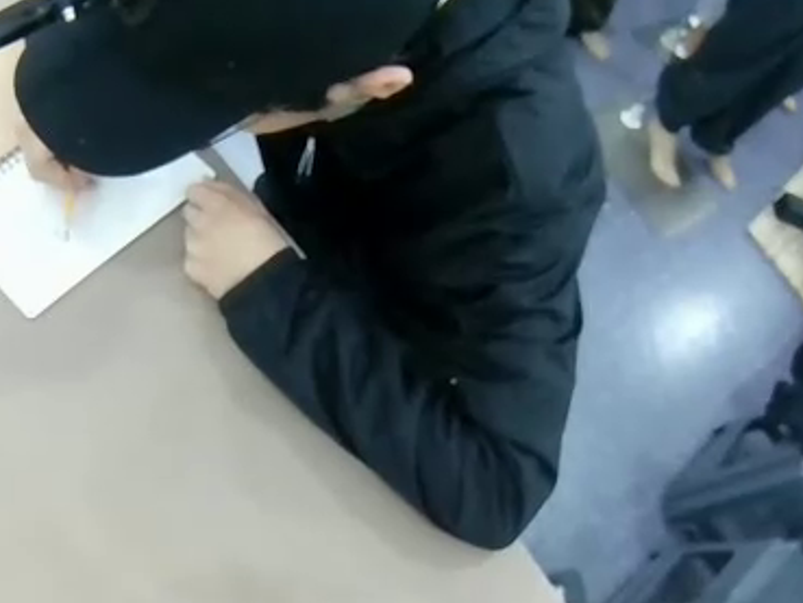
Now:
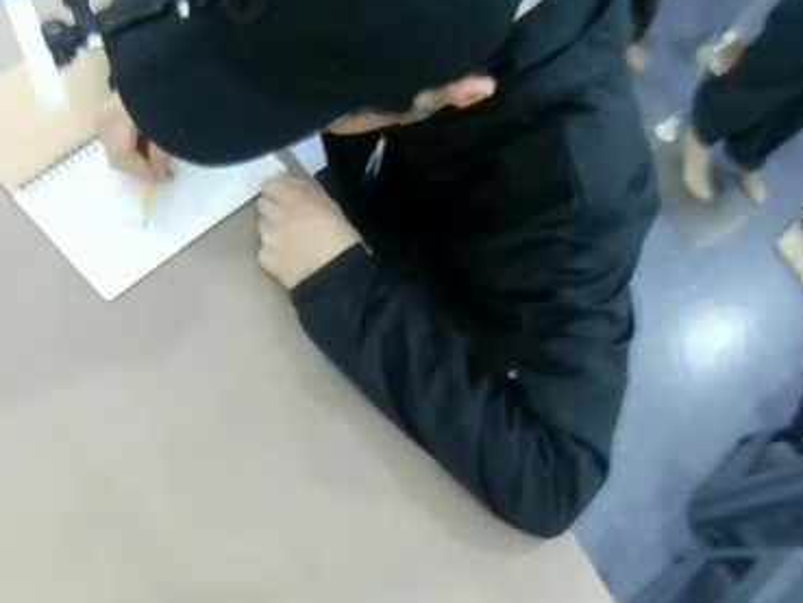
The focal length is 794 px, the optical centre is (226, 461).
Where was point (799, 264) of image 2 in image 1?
[772, 249]
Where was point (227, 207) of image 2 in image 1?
[153, 216]
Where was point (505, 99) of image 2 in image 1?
[432, 87]
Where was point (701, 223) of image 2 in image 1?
[669, 211]
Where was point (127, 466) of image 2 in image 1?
[53, 490]
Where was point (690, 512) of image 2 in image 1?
[664, 507]
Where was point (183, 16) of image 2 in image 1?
[70, 19]
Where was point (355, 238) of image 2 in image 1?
[286, 243]
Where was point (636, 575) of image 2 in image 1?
[611, 573]
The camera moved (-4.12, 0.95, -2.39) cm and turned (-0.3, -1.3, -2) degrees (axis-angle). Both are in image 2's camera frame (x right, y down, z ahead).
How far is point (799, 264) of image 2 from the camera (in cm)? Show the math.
In image 1: (772, 249)
Lens distortion: too large to triangulate
Depth by eye ≈ 171.6 cm
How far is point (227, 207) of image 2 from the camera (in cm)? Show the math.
In image 1: (153, 216)
Lens distortion: too large to triangulate
Depth by eye ≈ 68.1 cm
